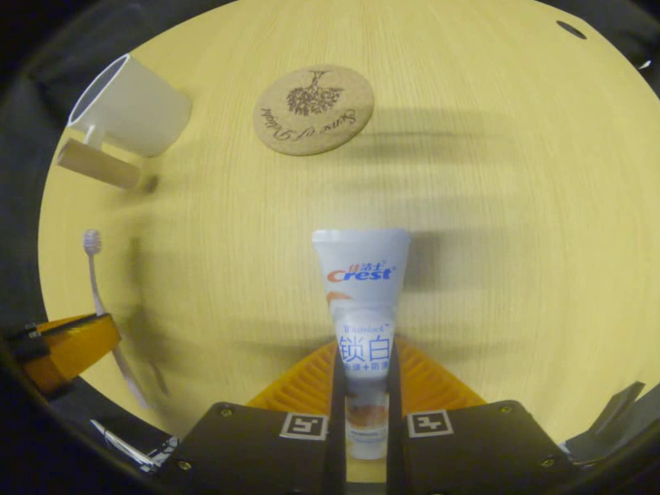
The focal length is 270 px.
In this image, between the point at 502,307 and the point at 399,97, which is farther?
the point at 399,97

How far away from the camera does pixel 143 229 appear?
205 mm

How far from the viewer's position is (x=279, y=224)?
176 mm

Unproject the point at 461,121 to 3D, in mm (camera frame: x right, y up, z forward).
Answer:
(92, 104, 154)

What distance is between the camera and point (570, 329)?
12.6cm

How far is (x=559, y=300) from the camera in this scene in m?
0.131

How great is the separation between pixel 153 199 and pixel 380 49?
0.258m

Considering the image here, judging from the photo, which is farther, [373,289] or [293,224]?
[293,224]

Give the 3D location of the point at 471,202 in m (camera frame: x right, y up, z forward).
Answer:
(0.091, 0.033, 0.151)

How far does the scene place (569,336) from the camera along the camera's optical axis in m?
0.126

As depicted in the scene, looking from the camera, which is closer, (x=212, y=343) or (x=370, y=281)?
(x=370, y=281)

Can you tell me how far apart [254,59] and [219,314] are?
27.2 centimetres

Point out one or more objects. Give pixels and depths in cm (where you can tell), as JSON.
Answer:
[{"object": "round cork coaster", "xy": [313, 111], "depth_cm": 17.4}, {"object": "white toothpaste tube", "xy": [362, 286], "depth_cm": 11.7}, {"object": "cup", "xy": [131, 107]}, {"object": "toothbrush", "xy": [93, 244]}]

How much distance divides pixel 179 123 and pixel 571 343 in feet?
1.301

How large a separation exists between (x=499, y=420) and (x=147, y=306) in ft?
0.878

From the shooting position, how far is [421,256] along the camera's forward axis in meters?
0.157

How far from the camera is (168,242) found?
0.196m

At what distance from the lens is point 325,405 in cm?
8.6
